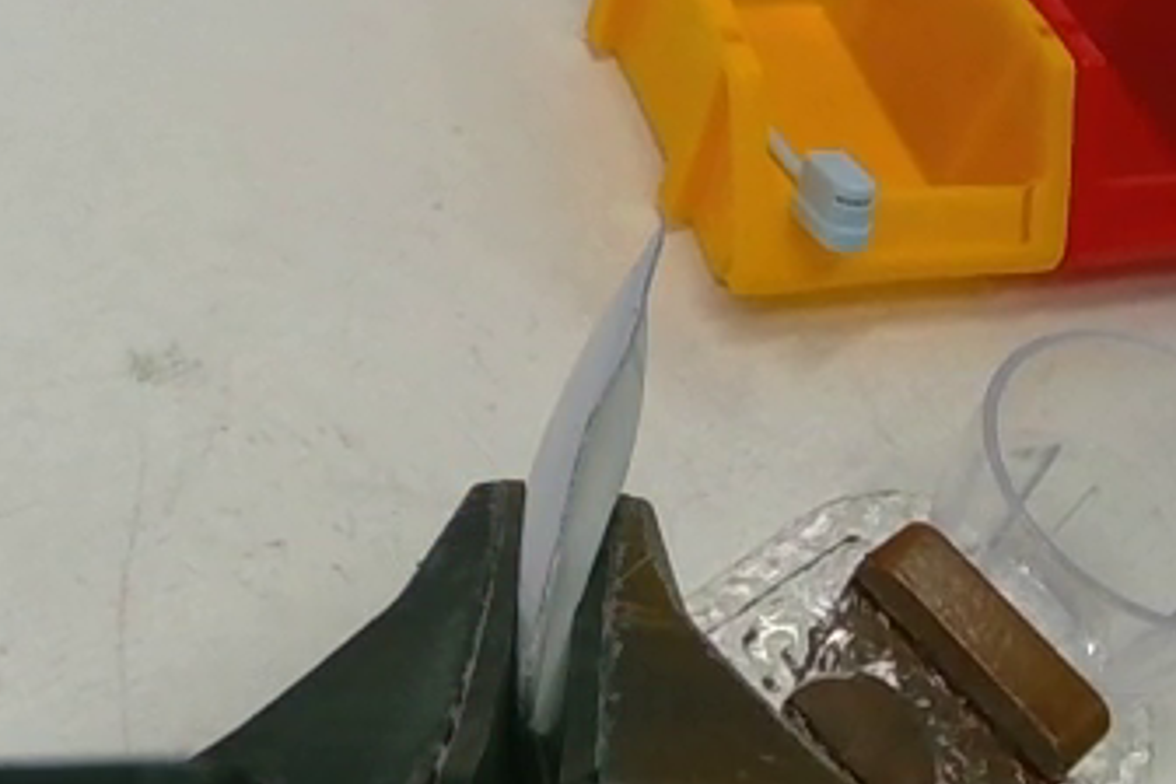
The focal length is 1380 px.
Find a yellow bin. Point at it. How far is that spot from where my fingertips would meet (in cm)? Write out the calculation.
Where the fingertips would meet: at (561, 523), depth ≈ 14.9 cm
Yellow bin: at (799, 1), depth ≈ 55.9 cm
Ahead = object depth - fingertip depth = 55.9 - 14.9 = 41.0 cm
Right of the fingertips ≈ 8.3 cm
Down from the fingertips ≈ -16.5 cm
Total distance = √(ahead² + right² + down²) = √(41.0² + 8.3² + (-16.5)²) = 45.0 cm
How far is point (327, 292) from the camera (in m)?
0.42
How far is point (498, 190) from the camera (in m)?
0.46
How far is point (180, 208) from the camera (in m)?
0.42
